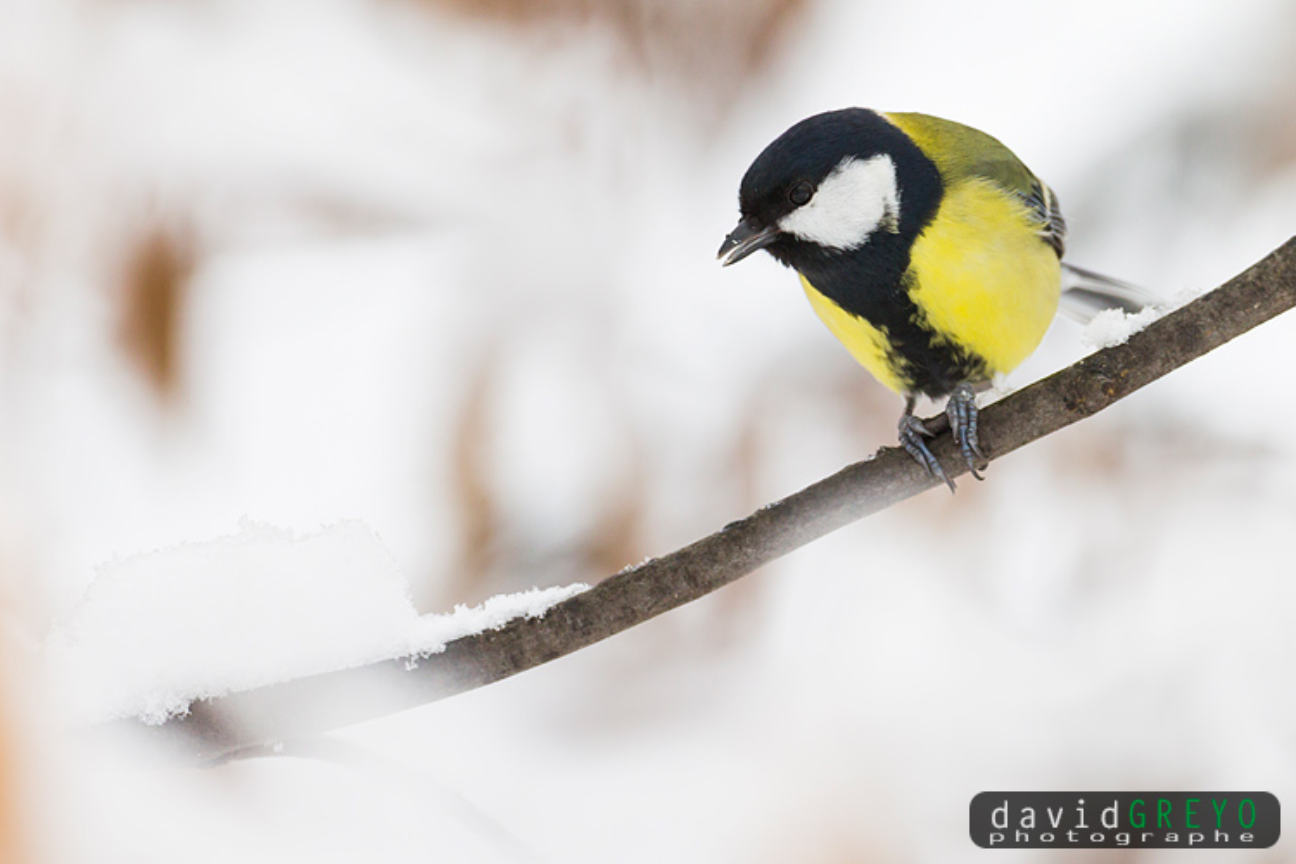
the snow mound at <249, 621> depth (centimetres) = 27
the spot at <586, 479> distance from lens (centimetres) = 38
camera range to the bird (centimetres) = 35
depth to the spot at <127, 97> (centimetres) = 35
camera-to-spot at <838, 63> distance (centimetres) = 39
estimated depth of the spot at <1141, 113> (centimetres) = 42
